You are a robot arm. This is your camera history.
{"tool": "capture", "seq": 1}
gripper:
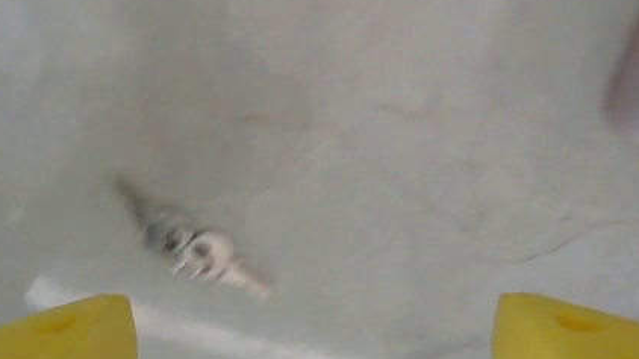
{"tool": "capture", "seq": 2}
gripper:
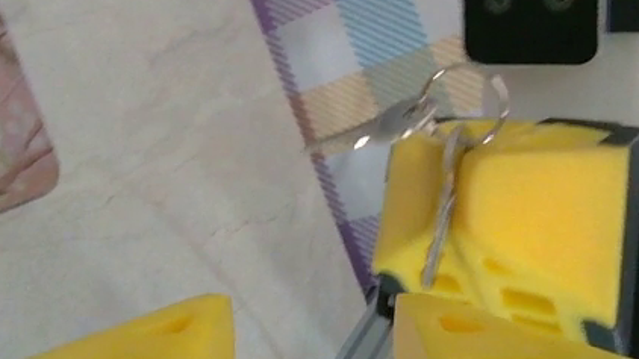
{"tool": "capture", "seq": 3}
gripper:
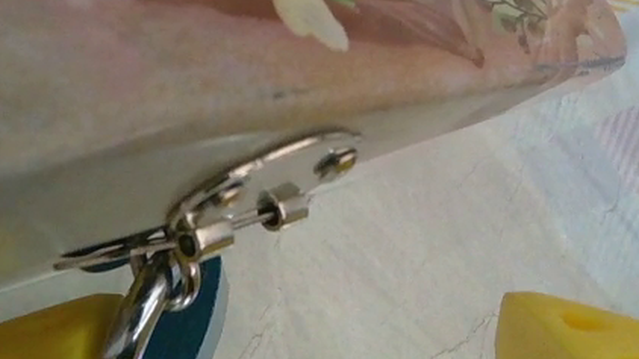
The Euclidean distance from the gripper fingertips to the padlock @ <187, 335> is 20 millimeters.
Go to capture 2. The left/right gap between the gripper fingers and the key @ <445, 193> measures 24 millimeters to the right.
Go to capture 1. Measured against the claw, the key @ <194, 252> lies left.
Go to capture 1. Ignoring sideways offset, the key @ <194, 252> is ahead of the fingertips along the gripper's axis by 72 millimeters.
